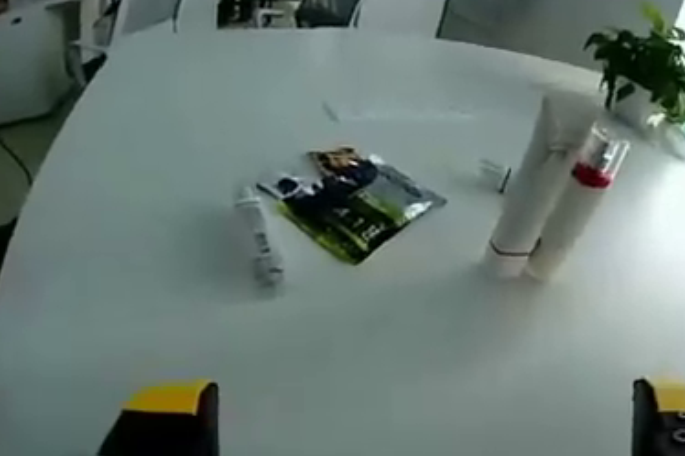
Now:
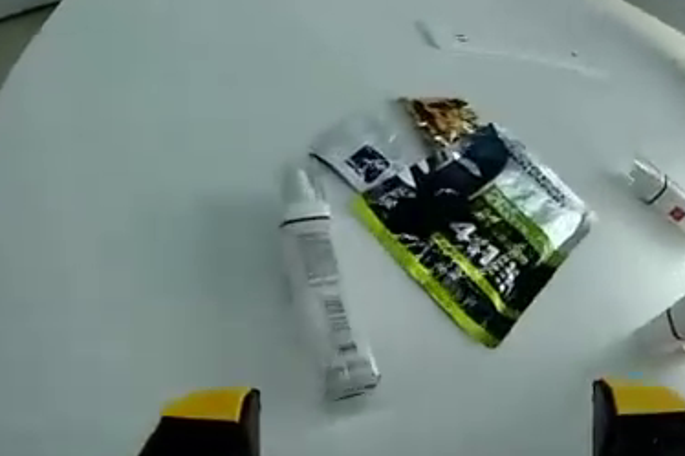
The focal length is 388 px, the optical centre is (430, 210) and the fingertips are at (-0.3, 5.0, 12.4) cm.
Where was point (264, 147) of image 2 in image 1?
[220, 177]
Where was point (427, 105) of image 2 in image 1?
[326, 153]
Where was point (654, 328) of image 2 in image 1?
[485, 253]
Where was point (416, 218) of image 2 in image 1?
[314, 209]
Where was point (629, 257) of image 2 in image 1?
[473, 221]
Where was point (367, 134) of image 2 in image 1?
[285, 171]
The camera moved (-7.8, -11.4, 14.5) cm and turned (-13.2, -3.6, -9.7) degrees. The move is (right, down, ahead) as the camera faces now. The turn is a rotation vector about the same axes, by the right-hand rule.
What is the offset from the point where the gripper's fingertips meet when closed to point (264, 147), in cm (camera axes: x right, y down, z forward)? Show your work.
In image 1: (220, 177)
Lens distortion: large, but it mostly cancels out here
With the camera's turn undone = (220, 177) rotated by (13.2, 3.6, 9.7) degrees = (256, 52)
Disparity in y = 52 - 147 = -95 px
Pixels from centre = 52 - 210 = -158 px
Depth = (focal length * move down - pixels from centre * move ahead) / disparity = (388 * (-11.4) - (-158) * 14.5) / (-95) = (-4423.2 - (-2291)) / (-95) = -2132.2 / (-95) = 22.4 cm
Right of the camera ~ -10.3 cm
Down from the camera ~ -4.0 cm
Offset = (right, down, depth) - fingertips = (-10.3, -4.0, 22.4) - (-0.3, 5.0, 12.4) = (-10.0, -9.0, 10.0) cm
Between the fingers? no
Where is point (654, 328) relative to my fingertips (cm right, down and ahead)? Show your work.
In image 1: (485, 253)
Lens distortion: too large to triangulate
Depth by eye ~ 22.4 cm
Right of the camera ~ 15.3 cm
Down from the camera ~ 8.1 cm
Offset = (right, down, depth) - fingertips = (15.3, 8.1, 22.4) - (-0.3, 5.0, 12.4) = (15.6, 3.1, 10.0) cm
Between the fingers? no
